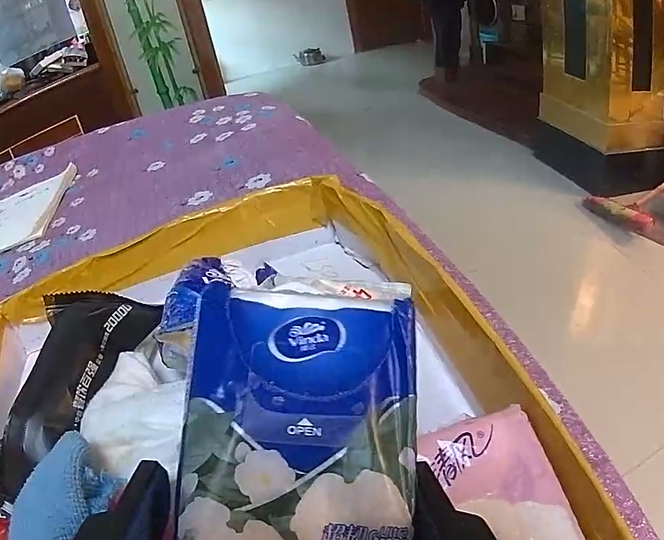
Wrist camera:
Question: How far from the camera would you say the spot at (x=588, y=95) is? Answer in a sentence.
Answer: The depth at the spot at (x=588, y=95) is 169.2 cm.

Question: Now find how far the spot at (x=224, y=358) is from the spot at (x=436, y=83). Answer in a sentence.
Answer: The distance from the spot at (x=436, y=83) to the spot at (x=224, y=358) is 336.1 cm.

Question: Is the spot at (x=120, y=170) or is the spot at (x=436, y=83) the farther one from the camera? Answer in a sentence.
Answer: Looking at the spot at (x=120, y=170) and the spot at (x=436, y=83), the one further back is the spot at (x=436, y=83).

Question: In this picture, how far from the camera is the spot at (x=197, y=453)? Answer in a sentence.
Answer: Seen from the camera, the spot at (x=197, y=453) lies at a depth of 9.5 cm.

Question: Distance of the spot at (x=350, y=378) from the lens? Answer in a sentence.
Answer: The spot at (x=350, y=378) has a depth from the camera of 10.6 cm.

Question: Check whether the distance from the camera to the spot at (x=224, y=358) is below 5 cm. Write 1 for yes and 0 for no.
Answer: 0

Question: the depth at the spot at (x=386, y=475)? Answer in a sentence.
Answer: Relative to the camera, the spot at (x=386, y=475) sits at a depth of 9.4 cm.

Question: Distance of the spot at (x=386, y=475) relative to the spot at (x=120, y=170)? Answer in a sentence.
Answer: Between the spot at (x=120, y=170) and the spot at (x=386, y=475), the distance is 52.9 cm.

